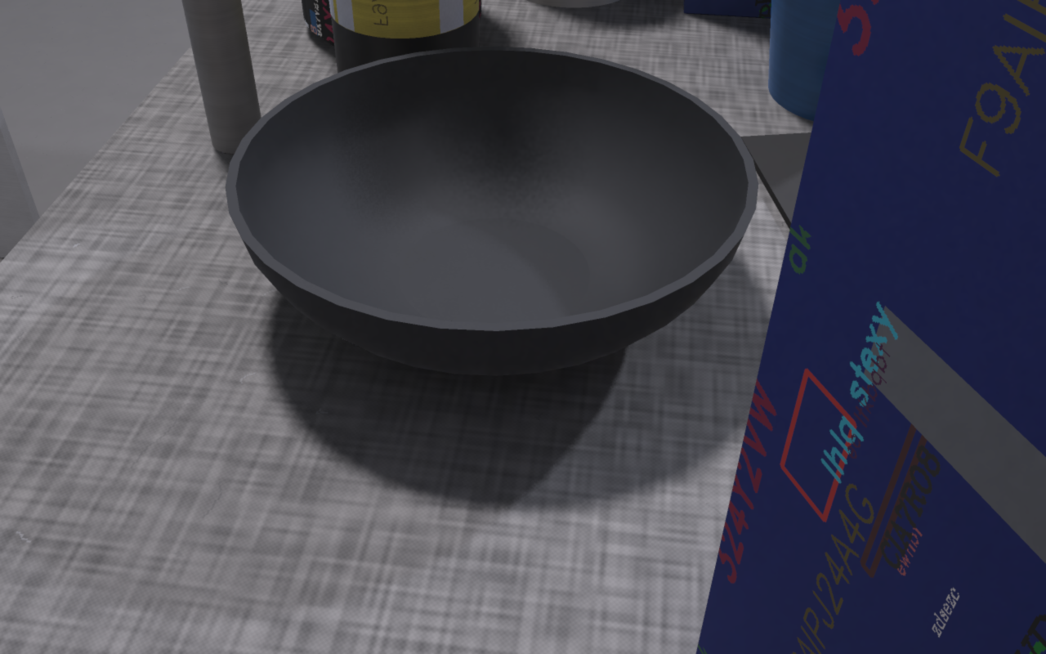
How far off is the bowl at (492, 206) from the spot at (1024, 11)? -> Around 0.273 m.
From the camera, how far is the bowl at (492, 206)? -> Around 0.365 m.
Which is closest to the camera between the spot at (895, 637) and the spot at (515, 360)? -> The spot at (895, 637).
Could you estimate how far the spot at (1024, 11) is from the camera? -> Around 0.100 m.
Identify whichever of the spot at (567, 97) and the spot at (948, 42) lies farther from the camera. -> The spot at (567, 97).
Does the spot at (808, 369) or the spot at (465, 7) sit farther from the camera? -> The spot at (465, 7).
